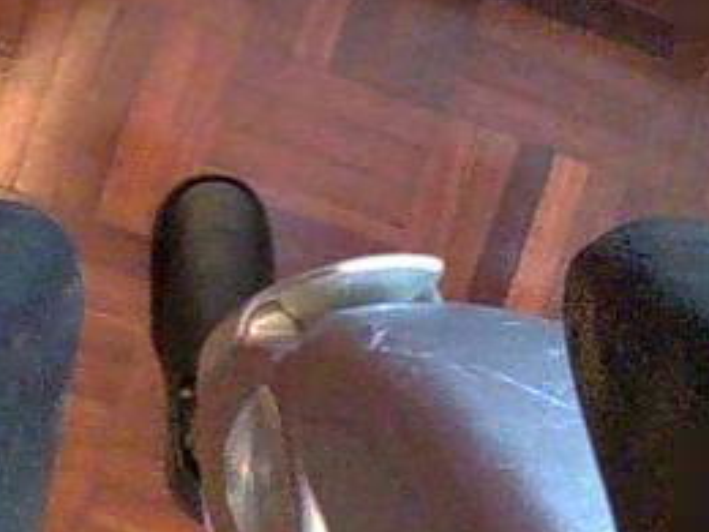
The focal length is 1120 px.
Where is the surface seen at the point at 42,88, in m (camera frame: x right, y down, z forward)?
(-0.181, -0.102, 0.622)

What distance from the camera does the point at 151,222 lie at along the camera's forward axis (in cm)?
64.3

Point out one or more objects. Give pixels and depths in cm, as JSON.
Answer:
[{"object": "parquet floor", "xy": [265, 17], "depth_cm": 64.4}]

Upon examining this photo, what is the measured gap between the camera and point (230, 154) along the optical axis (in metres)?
0.647

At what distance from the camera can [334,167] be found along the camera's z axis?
2.167ft

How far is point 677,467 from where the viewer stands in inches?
3.35

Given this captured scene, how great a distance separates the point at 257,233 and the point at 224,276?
42mm

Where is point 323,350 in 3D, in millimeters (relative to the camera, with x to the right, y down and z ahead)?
(-8, 19, 254)

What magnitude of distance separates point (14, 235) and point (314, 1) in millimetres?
579

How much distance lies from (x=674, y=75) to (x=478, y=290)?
0.180 meters

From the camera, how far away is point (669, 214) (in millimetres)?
705

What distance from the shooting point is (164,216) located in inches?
25.11

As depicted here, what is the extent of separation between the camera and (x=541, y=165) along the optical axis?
2.248 ft

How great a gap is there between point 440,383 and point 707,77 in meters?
0.554

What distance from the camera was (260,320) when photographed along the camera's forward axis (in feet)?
1.097
